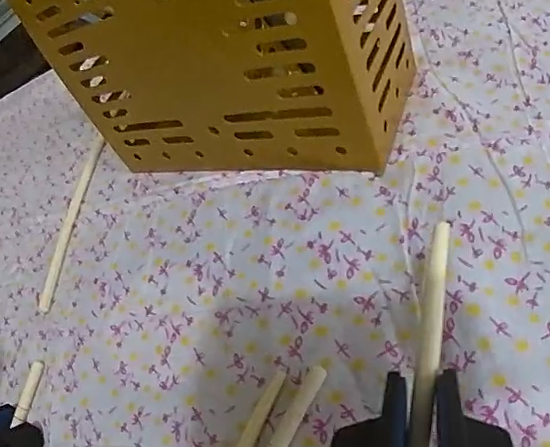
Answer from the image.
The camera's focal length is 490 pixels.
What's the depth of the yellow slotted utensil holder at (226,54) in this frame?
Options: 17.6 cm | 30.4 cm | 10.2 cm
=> 17.6 cm
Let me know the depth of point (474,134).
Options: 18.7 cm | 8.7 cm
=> 18.7 cm
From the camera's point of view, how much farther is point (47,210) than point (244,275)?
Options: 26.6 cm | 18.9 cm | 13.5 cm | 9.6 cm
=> 9.6 cm
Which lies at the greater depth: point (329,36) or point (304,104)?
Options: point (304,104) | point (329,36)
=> point (304,104)
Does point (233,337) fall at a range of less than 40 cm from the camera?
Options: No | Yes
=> Yes
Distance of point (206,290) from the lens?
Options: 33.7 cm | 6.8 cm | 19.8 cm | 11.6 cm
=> 19.8 cm
